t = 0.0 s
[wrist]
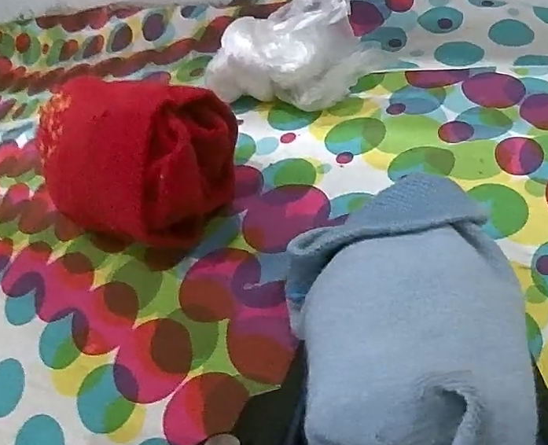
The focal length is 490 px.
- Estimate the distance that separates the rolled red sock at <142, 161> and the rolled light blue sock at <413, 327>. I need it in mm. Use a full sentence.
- The distance of the rolled red sock at <142, 161> from the rolled light blue sock at <413, 327> is about 103 millimetres.
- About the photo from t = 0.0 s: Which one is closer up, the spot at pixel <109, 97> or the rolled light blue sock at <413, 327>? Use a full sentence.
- Measured from the camera, the closer of the spot at pixel <109, 97> and the rolled light blue sock at <413, 327> is the rolled light blue sock at <413, 327>.
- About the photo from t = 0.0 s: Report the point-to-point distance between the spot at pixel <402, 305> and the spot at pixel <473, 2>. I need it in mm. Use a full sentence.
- The actual distance between the spot at pixel <402, 305> and the spot at pixel <473, 2> is close to 223 millimetres.
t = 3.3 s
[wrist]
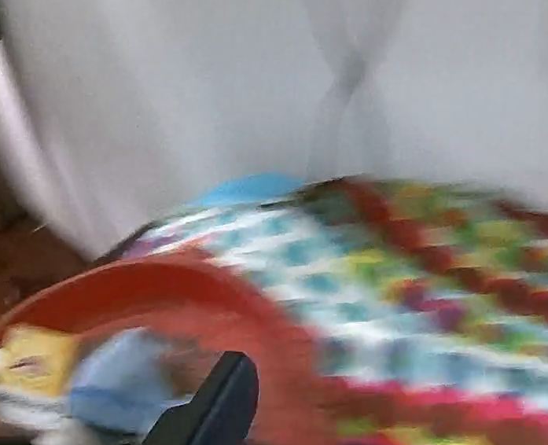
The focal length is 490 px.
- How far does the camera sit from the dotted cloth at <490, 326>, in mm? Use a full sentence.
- Along the camera's viewing axis, the dotted cloth at <490, 326> is 253 millimetres out.
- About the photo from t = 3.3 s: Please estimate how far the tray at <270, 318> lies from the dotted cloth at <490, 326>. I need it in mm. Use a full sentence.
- The Euclidean distance from the tray at <270, 318> to the dotted cloth at <490, 326> measures 128 millimetres.
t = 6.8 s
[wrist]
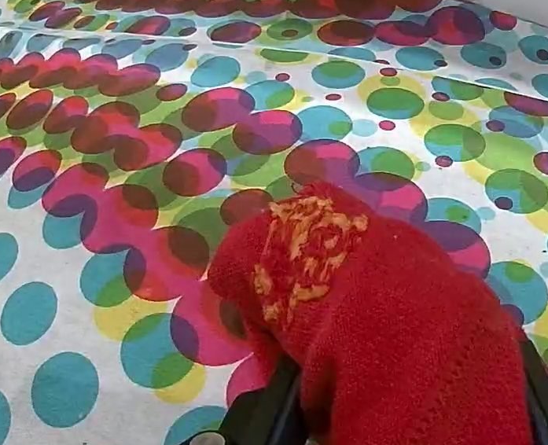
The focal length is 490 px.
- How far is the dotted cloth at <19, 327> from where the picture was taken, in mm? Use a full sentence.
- Along the camera's viewing axis, the dotted cloth at <19, 327> is 149 millimetres out.
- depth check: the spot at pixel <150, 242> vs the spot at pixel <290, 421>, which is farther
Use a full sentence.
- Of the spot at pixel <150, 242> and the spot at pixel <290, 421>, the more remote from the camera is the spot at pixel <150, 242>.
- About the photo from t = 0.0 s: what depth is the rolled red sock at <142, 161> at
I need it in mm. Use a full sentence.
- The estimated depth of the rolled red sock at <142, 161> from the camera is 150 millimetres.
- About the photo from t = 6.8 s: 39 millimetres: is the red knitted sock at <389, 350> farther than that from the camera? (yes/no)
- Yes.
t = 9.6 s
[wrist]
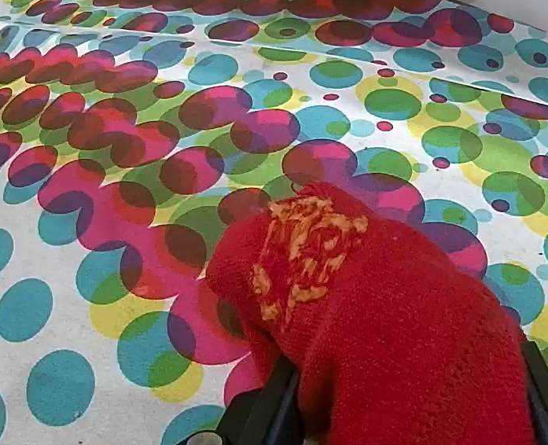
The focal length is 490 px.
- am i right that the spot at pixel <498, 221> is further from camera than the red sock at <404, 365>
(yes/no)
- Yes.
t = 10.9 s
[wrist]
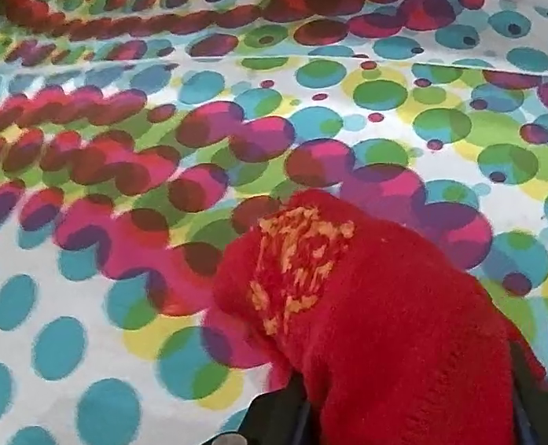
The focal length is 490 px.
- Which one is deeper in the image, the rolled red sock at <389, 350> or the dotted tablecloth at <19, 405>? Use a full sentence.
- Given the dotted tablecloth at <19, 405> and the rolled red sock at <389, 350>, the farther one from the lens is the dotted tablecloth.
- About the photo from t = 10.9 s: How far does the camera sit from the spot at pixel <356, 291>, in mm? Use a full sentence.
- Relative to the camera, the spot at pixel <356, 291> sits at a depth of 95 millimetres.
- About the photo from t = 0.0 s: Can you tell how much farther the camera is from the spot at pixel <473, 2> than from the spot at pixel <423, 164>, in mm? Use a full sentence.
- With the spot at pixel <423, 164> set to zero depth, the spot at pixel <473, 2> sits at 64 millimetres.
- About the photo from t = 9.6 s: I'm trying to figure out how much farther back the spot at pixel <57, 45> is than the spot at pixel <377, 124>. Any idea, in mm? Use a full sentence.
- The depth gap between the spot at pixel <377, 124> and the farther spot at pixel <57, 45> is 67 millimetres.
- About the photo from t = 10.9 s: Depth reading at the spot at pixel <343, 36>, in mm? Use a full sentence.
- The scene depth at the spot at pixel <343, 36> is 249 millimetres.
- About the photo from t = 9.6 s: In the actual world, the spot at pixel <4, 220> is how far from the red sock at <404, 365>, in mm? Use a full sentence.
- The vector from the spot at pixel <4, 220> to the red sock at <404, 365> has a length of 168 millimetres.
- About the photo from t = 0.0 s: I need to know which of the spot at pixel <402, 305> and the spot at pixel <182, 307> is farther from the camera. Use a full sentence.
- Of the pair the spot at pixel <402, 305> and the spot at pixel <182, 307>, the one farther out is the spot at pixel <182, 307>.
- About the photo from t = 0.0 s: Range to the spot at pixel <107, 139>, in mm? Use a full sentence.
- By my estimate, the spot at pixel <107, 139> is 158 millimetres from the camera.
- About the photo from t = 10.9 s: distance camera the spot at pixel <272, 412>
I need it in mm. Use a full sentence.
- The distance between the lens and the spot at pixel <272, 412> is 91 millimetres.
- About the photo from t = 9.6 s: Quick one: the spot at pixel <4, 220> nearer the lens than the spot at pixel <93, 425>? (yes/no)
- No.
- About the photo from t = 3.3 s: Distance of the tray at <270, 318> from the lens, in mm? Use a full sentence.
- Measured from the camera, the tray at <270, 318> is 277 millimetres away.
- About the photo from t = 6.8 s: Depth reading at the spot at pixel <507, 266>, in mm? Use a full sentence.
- From the lens, the spot at pixel <507, 266> is about 143 millimetres away.
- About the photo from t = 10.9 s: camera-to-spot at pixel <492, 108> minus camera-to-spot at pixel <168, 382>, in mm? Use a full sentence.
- The range offset of the spot at pixel <492, 108> beyond the spot at pixel <168, 382> is 52 millimetres.
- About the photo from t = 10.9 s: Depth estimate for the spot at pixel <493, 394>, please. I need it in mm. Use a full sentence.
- The depth of the spot at pixel <493, 394> is 81 millimetres.
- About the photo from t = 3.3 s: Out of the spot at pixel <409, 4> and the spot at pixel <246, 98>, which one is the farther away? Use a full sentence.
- Of the spot at pixel <409, 4> and the spot at pixel <246, 98>, the one sitting further away is the spot at pixel <246, 98>.
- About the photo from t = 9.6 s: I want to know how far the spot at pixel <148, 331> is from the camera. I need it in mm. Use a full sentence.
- The distance between the camera and the spot at pixel <148, 331> comes out to 142 millimetres.
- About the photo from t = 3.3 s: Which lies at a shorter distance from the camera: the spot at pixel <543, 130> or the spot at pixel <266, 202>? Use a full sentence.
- Of the spot at pixel <543, 130> and the spot at pixel <266, 202>, the camera is closer to the spot at pixel <543, 130>.
